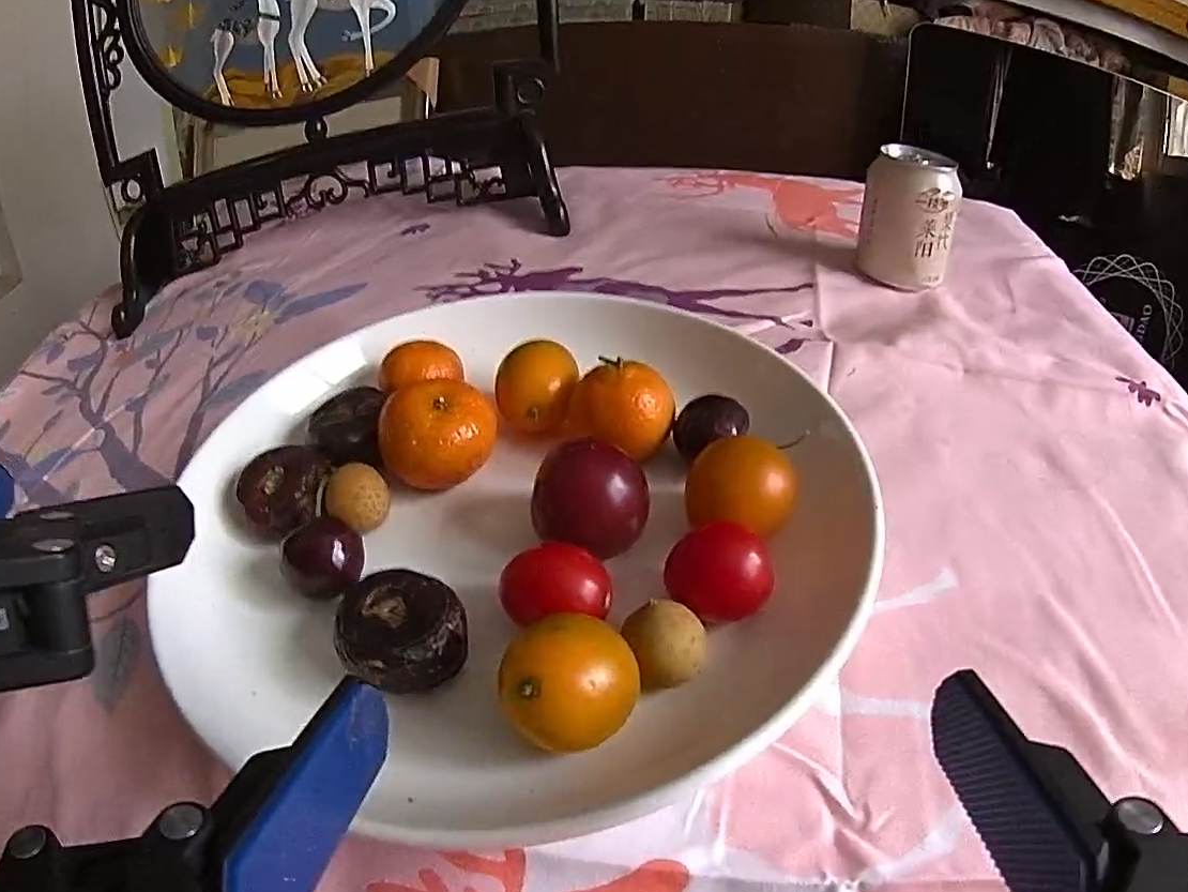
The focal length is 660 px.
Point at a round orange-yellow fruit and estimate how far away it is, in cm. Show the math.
Pixel: (569, 680)
Edge pixels: (507, 722), (627, 642)
Apparent size = √((627 − 507)² + (722 − 642)²) = 144 px
Physical size ≈ 3.5 cm
Distance from the camera = focal length × physical size ÷ apparent size = 660 × 3.5 ÷ 144 = 16.0 cm
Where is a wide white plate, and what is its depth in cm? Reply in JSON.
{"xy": [781, 705], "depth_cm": 15.0}
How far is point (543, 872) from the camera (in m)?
0.147
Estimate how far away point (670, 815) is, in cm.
16.0
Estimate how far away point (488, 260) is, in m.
0.420
